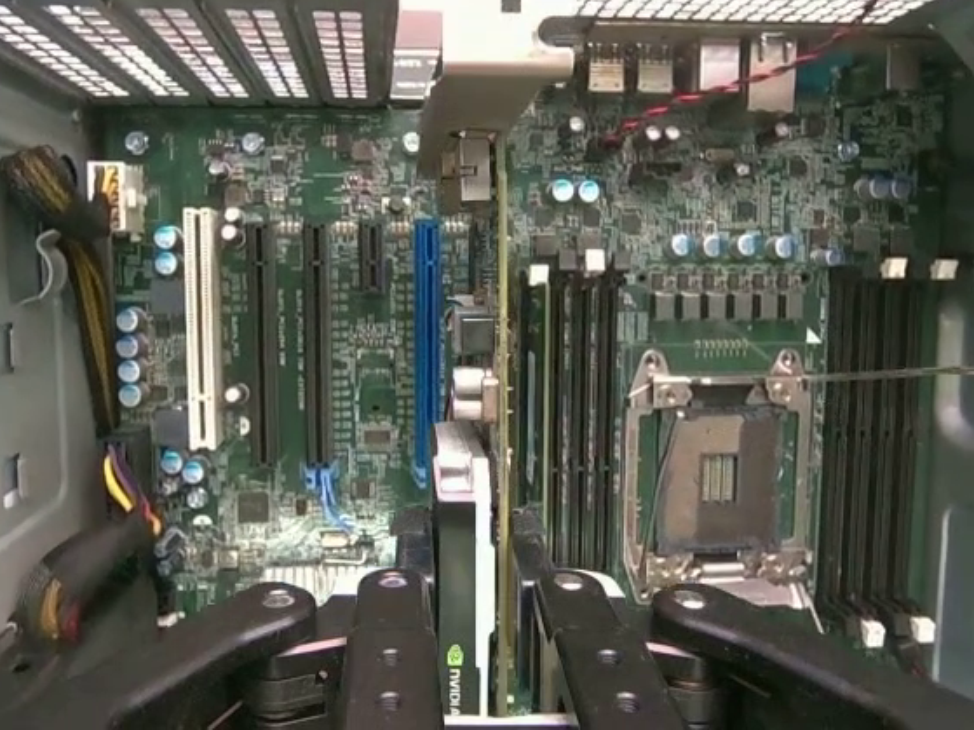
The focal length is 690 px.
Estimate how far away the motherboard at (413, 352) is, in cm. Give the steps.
Physical size ≈ 27.5 cm
Endpoints: (118, 368), (837, 331)
Size in the image = √((837 - 118)² + (368 - 331)²) = 720 px
Distance = focal length · physical size / size in the image = 690 · 27.5 / 720 = 26.4 cm
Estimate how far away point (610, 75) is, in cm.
24.2
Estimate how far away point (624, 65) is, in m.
0.245
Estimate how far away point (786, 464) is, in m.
0.274
